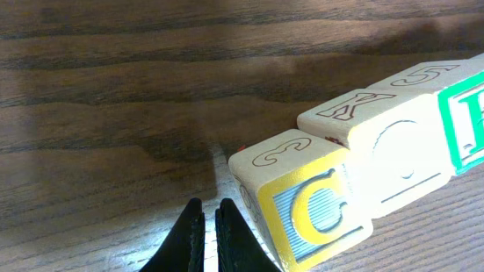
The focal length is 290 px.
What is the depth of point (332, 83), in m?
0.108
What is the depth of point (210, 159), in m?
0.103
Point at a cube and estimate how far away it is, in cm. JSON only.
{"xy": [379, 122], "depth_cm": 8.0}
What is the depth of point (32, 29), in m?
0.088
